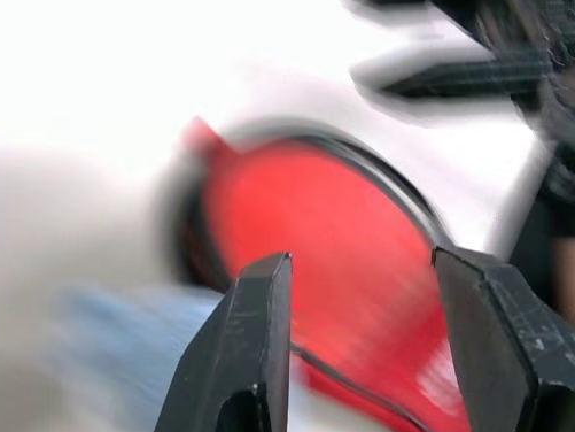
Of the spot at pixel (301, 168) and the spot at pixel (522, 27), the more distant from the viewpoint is the spot at pixel (301, 168).
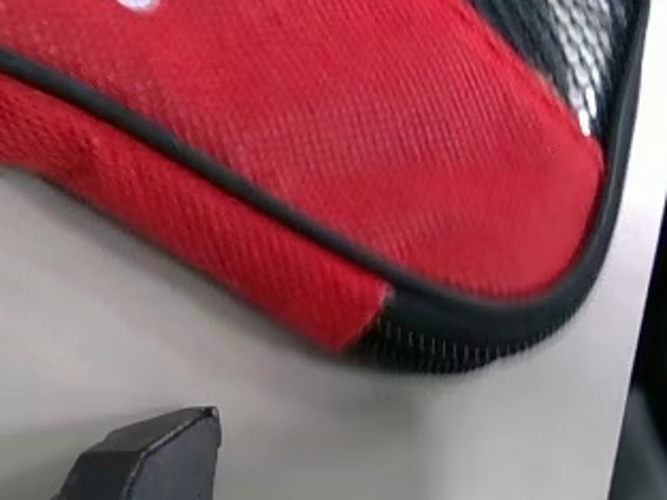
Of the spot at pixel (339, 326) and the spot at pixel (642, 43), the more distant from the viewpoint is the spot at pixel (642, 43).
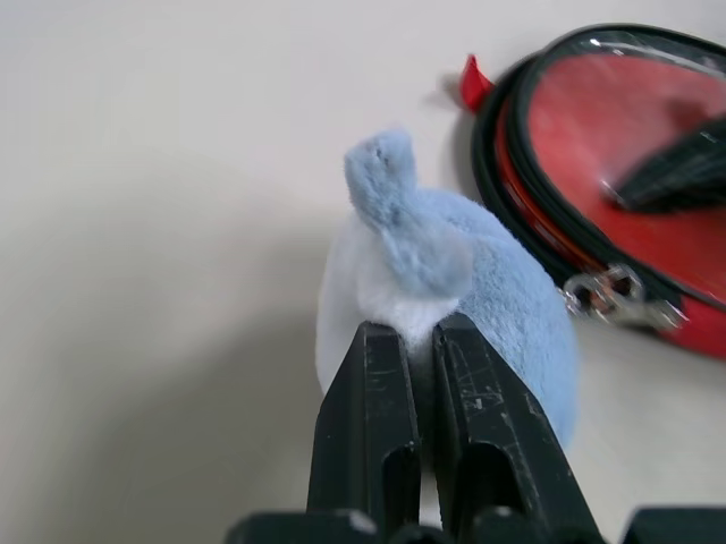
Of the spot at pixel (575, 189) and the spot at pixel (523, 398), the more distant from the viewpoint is the spot at pixel (575, 189).
